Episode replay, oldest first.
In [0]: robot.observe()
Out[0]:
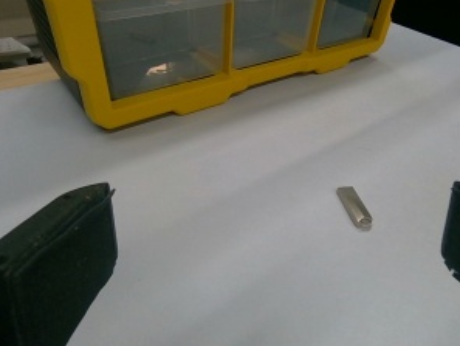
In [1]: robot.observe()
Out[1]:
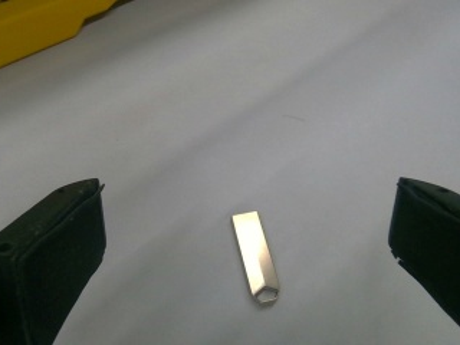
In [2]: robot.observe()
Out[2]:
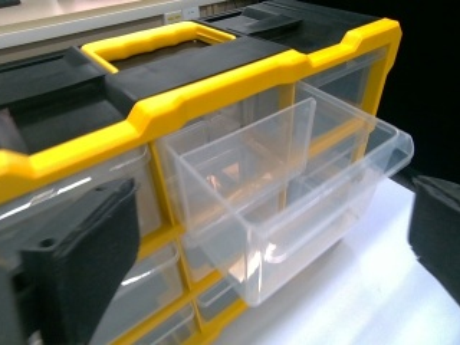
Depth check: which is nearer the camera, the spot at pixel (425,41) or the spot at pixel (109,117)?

The spot at pixel (109,117) is closest.

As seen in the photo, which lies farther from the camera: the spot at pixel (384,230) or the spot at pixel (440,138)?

Looks like the spot at pixel (440,138).

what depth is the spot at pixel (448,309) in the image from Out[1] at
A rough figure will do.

It's 8 cm away.

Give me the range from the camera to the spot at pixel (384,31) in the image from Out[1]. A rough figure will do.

Roughly 22 cm.

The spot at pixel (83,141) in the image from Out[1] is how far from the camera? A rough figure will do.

Estimated at 15 cm.

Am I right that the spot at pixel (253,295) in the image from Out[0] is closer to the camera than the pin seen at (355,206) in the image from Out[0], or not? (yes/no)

Yes

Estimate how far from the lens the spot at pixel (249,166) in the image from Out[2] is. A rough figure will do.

Around 22 cm.

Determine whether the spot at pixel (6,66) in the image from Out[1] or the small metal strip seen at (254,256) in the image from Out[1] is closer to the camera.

the small metal strip seen at (254,256) in the image from Out[1]

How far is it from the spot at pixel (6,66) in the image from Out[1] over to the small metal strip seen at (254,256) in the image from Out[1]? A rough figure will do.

~17 cm

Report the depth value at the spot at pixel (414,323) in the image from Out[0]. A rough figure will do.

About 17 cm.

